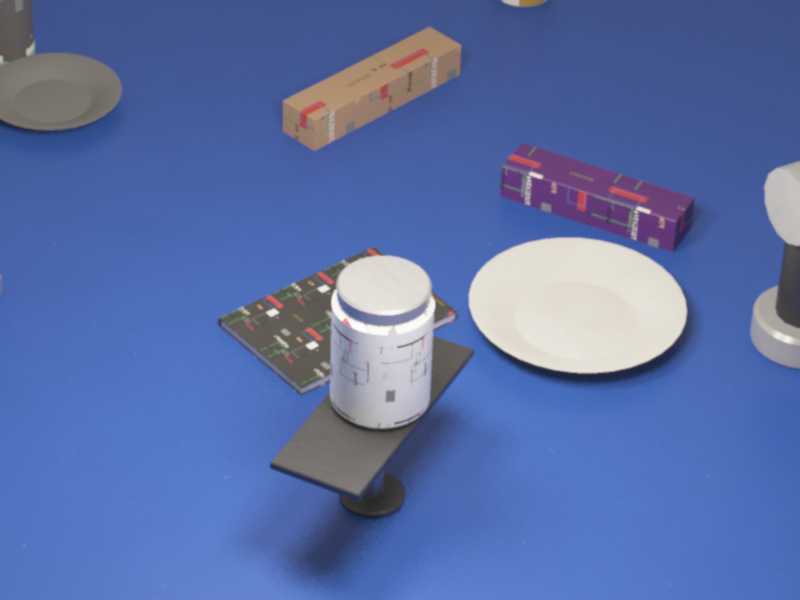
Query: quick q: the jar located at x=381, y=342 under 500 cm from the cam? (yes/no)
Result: yes
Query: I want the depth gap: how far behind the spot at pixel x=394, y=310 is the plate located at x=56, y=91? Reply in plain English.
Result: My estimate is 64 cm.
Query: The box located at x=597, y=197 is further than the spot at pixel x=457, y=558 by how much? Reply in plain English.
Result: 35 cm.
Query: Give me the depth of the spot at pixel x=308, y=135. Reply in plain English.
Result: Somewhere near 277 cm.
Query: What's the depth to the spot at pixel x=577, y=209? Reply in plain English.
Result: The spot at pixel x=577, y=209 sits about 269 cm away.
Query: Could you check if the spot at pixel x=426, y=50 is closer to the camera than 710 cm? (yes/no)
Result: yes
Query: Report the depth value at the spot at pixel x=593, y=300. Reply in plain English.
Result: Somewhere near 259 cm.
